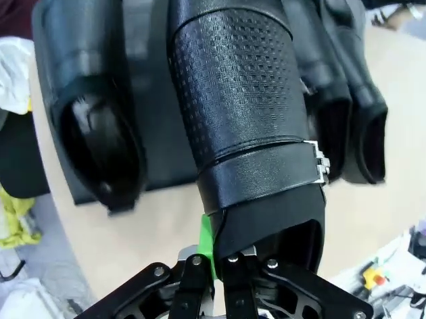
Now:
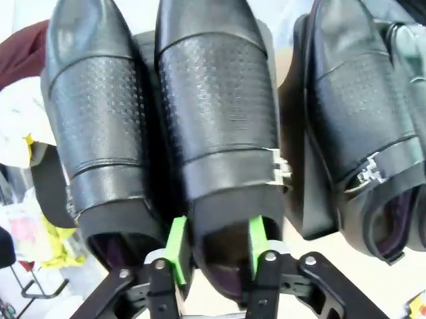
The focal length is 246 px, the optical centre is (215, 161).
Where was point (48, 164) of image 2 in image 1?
[8, 132]
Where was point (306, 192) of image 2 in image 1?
hidden
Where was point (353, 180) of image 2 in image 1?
hidden
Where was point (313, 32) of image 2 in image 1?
out of view
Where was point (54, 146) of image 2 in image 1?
[15, 114]
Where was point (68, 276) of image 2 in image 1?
[24, 257]
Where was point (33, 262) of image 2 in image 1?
out of view
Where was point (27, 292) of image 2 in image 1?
out of view
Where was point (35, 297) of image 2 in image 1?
out of view
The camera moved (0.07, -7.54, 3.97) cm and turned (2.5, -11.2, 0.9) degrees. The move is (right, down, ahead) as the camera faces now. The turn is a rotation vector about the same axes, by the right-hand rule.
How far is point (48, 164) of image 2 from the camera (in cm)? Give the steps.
In image 1: (8, 132)
Lens distortion: too large to triangulate
Depth by eye ≈ 77.2 cm
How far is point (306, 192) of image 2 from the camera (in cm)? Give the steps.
In image 1: hidden, so can't triangulate
Depth by eye ≈ 25.8 cm
